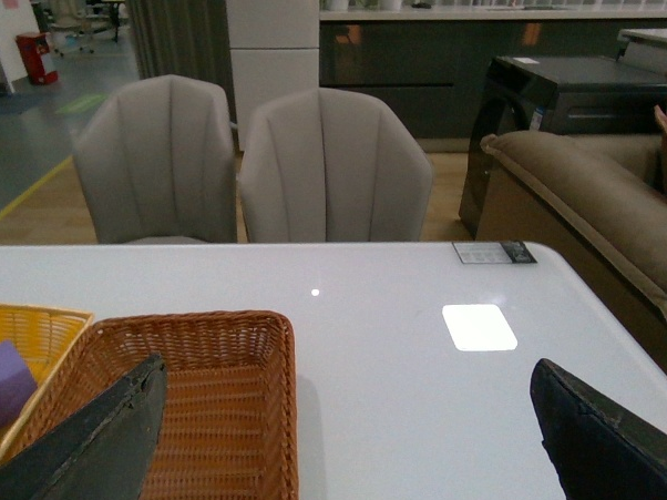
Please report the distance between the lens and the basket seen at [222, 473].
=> The scene depth at the basket seen at [222, 473] is 41.6 centimetres.
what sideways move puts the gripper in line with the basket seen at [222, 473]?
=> The left-right offset of the basket seen at [222, 473] with respect to the end effector is 9.5 centimetres left.
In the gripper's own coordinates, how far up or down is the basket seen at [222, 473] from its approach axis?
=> Measured in the wrist cam image, the basket seen at [222, 473]'s vertical distance from the end effector's aim line is 30.5 centimetres down.
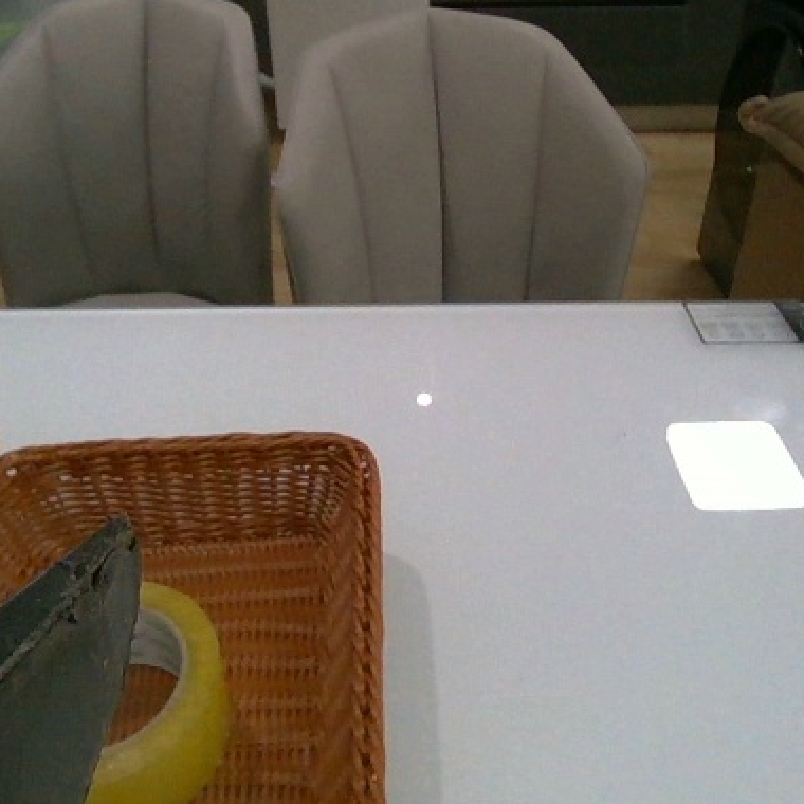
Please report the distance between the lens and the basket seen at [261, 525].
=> The scene depth at the basket seen at [261, 525] is 52.7 centimetres.
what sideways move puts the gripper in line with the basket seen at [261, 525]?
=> The left-right offset of the basket seen at [261, 525] with respect to the end effector is 10.8 centimetres left.
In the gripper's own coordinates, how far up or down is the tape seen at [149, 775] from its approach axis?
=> Measured in the wrist cam image, the tape seen at [149, 775]'s vertical distance from the end effector's aim line is 26.7 centimetres down.
